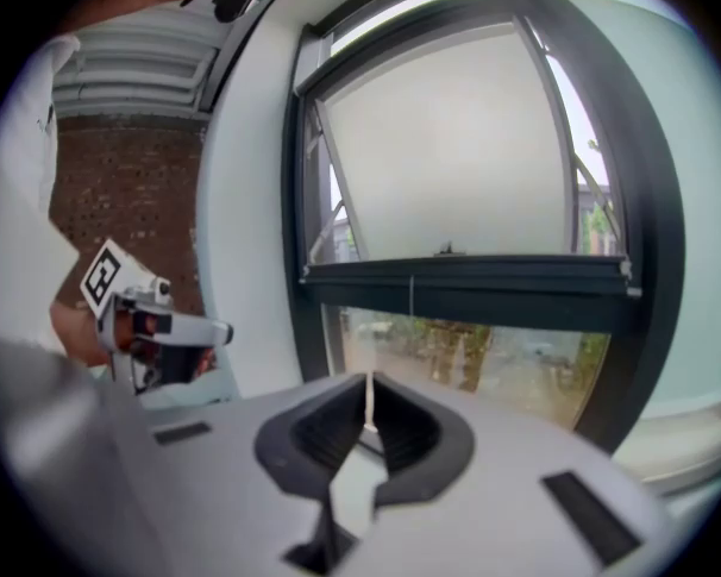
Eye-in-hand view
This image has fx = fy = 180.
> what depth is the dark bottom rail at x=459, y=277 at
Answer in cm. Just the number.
29.8
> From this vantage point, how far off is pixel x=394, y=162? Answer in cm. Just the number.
56.3
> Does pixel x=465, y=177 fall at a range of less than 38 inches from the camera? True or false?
True.
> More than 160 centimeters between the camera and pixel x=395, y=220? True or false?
False.
